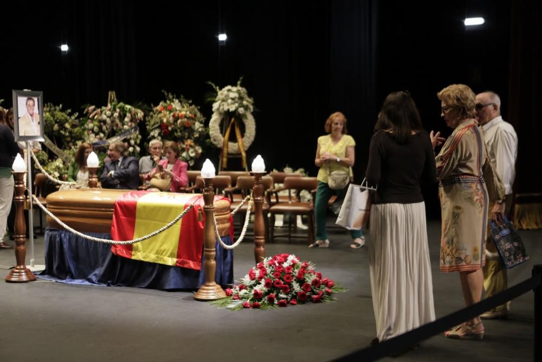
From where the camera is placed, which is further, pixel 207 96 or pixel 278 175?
pixel 207 96

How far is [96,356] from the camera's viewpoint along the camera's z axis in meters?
3.66

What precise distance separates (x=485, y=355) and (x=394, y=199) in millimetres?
966

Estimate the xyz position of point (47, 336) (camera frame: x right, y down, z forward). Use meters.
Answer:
(-1.34, 0.94, 4.08)

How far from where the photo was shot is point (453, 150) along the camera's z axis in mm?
3764

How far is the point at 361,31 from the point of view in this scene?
9781 millimetres

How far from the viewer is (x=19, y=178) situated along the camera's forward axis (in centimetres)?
562

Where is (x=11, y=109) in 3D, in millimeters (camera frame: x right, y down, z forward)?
(-2951, -814, 7711)

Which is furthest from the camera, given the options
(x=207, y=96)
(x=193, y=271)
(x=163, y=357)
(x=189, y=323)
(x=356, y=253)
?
(x=207, y=96)

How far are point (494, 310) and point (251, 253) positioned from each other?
3154 mm

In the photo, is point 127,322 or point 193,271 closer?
point 127,322

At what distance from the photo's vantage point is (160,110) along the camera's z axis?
9648 mm

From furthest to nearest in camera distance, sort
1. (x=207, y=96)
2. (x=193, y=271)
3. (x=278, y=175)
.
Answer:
(x=207, y=96) > (x=278, y=175) > (x=193, y=271)

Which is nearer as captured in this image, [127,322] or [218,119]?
[127,322]

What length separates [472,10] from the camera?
921 centimetres

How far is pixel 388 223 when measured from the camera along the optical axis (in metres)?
3.55

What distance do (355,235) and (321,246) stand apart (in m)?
0.39

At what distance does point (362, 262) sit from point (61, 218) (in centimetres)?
280

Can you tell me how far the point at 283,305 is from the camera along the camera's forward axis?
4793 millimetres

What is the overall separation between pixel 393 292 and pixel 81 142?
20.7ft

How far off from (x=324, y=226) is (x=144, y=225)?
2.62 meters

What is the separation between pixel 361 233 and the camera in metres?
7.59

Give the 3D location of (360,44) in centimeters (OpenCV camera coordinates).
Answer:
(130, -197, 981)
